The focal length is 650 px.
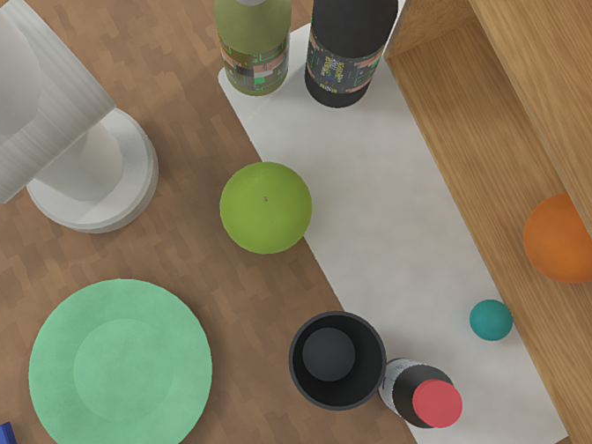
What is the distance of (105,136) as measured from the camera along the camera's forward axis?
0.480 meters

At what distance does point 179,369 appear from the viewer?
1.788ft

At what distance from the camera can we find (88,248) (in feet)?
1.849

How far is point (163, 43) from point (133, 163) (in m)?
0.128

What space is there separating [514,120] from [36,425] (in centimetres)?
49.4

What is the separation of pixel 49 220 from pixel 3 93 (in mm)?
270

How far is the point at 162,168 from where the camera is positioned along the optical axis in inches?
22.68

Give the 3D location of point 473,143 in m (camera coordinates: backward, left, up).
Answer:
(-0.582, -0.158, 0.070)

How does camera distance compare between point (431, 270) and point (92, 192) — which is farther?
point (431, 270)

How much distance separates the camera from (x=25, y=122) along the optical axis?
34.9 centimetres

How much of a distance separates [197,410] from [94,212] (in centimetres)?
18.5

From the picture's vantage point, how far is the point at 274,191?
50.5 centimetres

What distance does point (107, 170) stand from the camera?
1.631 ft

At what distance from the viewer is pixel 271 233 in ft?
1.663

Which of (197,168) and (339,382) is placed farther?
(197,168)

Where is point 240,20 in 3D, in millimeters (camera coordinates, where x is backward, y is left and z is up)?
(-462, 40, 144)

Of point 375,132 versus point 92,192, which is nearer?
point 92,192
